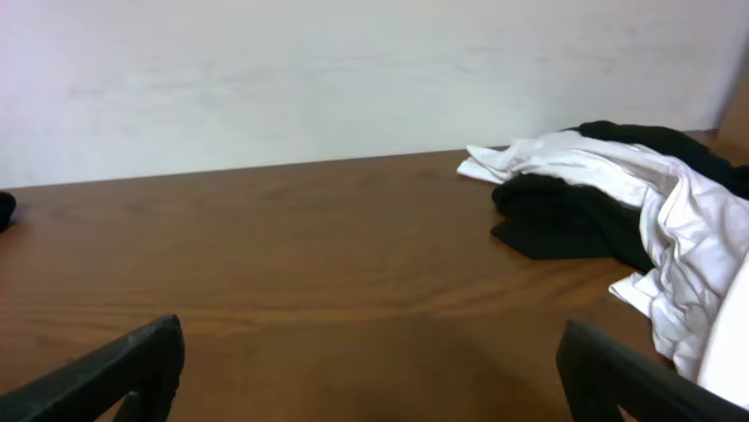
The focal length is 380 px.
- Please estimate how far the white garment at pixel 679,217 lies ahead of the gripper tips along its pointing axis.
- Roughly 21.2cm ahead of the tips.
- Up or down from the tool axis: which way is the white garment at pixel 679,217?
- The gripper should go down.
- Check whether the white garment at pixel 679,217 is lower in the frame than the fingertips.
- No.
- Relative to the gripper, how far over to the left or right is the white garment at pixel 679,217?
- It comes to 25.5cm right.
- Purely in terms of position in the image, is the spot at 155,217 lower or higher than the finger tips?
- In the image, the spot at 155,217 appears higher than the finger tips.
